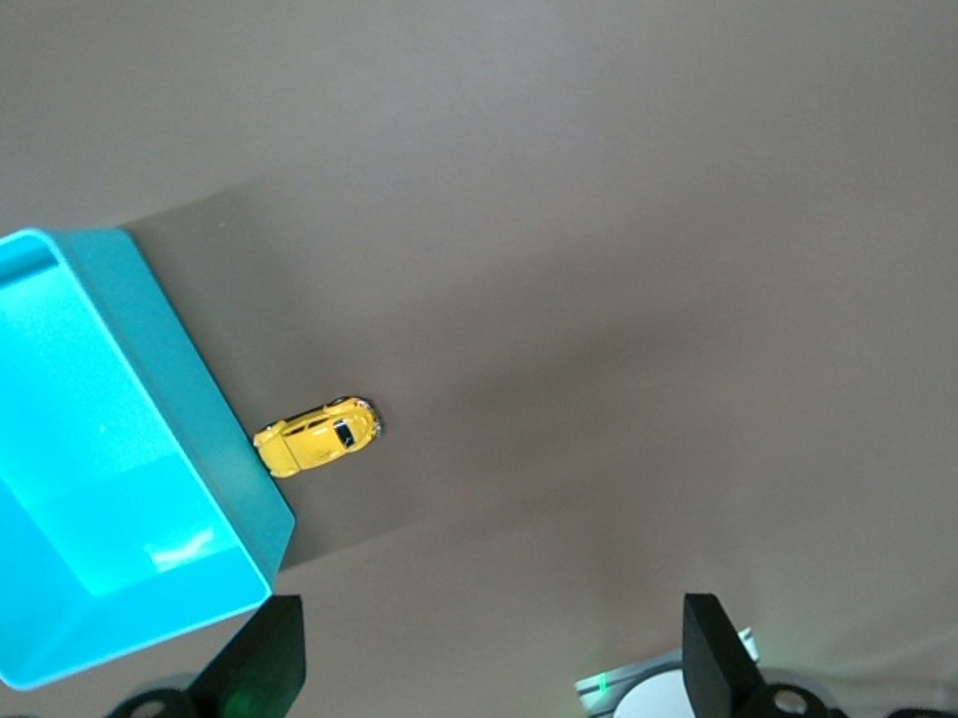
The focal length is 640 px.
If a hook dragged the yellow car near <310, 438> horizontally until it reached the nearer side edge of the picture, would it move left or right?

left

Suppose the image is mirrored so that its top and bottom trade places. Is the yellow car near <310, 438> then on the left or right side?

left

